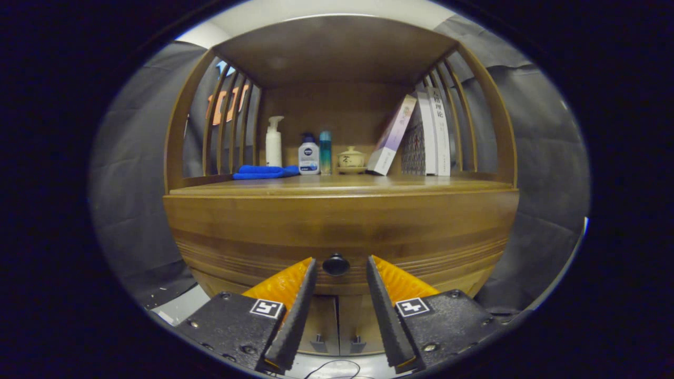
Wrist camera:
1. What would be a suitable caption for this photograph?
Gripper facing a wooden cabinet
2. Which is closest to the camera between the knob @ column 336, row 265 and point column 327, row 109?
In the comparison between the knob @ column 336, row 265 and point column 327, row 109, the closer to the camera is the knob @ column 336, row 265.
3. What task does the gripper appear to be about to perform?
Possibly opening a drawer
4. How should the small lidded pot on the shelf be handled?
It should be lifted gently by its body with the lid kept steady, as the lid may come loose.
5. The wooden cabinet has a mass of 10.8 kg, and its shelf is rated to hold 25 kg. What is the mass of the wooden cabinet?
The wooden cabinet has a mass of 10.8 kg.
